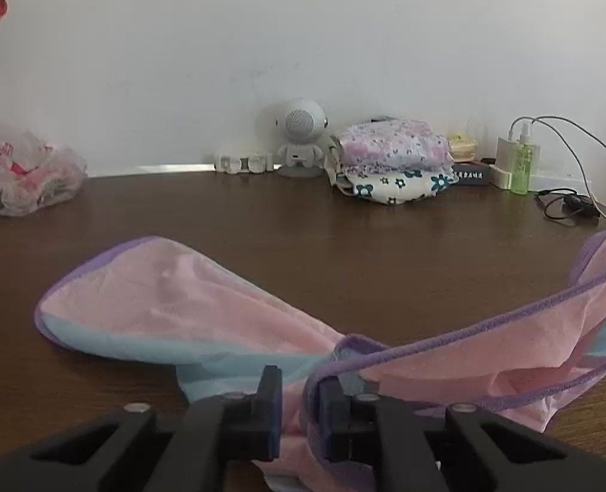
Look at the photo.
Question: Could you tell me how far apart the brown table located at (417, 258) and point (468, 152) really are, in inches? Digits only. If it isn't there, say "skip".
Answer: 16.4

